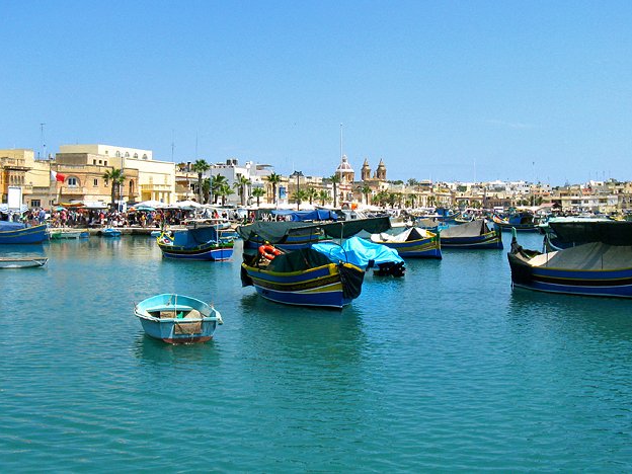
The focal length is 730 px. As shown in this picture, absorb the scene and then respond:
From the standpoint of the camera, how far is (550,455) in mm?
14689

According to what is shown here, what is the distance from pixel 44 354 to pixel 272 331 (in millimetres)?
8010

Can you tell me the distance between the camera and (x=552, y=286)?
36.4 m

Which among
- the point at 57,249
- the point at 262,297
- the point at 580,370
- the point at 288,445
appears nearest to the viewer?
the point at 288,445

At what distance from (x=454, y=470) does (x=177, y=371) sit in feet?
31.0

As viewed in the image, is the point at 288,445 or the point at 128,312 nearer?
the point at 288,445

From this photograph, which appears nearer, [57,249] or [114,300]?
[114,300]

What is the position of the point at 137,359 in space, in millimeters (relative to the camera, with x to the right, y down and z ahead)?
(-5408, 3693, 22038)

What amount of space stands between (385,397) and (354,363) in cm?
368

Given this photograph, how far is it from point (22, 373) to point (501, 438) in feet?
42.7

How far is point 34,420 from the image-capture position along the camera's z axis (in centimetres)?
1624

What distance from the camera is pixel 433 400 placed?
711 inches

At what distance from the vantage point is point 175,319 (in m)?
23.5

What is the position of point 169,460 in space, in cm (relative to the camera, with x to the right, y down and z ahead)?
(-285, 434, 1417)

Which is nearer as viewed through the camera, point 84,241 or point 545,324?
point 545,324

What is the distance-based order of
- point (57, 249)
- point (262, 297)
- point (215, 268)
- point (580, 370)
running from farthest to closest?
point (57, 249)
point (215, 268)
point (262, 297)
point (580, 370)

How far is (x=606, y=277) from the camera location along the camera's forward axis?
34.2 meters

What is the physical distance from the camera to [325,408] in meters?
17.6

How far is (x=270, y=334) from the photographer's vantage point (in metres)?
26.1

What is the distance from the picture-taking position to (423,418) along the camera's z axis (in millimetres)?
16699

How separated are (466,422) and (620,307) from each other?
18924 millimetres

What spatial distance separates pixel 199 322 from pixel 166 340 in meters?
1.21

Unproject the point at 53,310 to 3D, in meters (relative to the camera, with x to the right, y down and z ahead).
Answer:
(-11.30, 3.16, 31.25)
